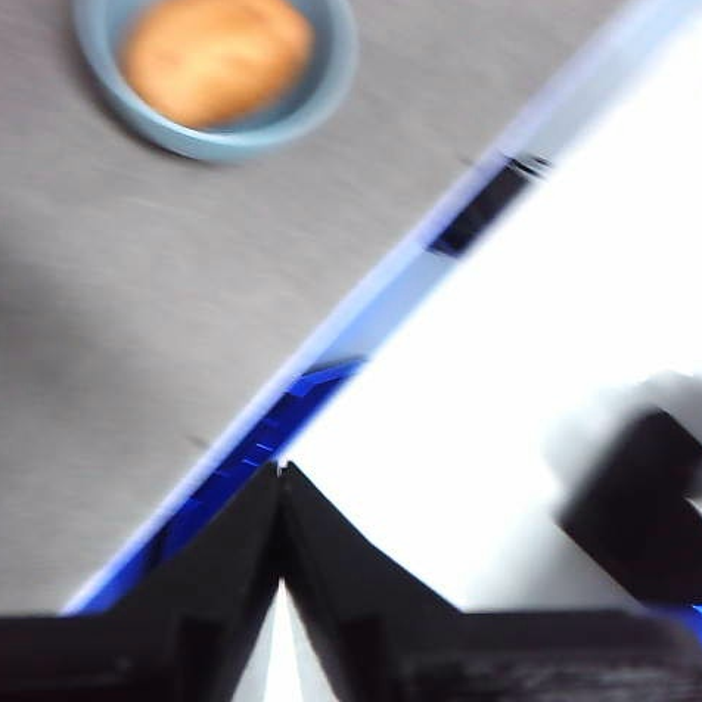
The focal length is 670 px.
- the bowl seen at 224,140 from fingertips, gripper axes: 2.5 centimetres to the left; 5.4 centimetres up; 20.2 centimetres forward
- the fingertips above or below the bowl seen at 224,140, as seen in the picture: below
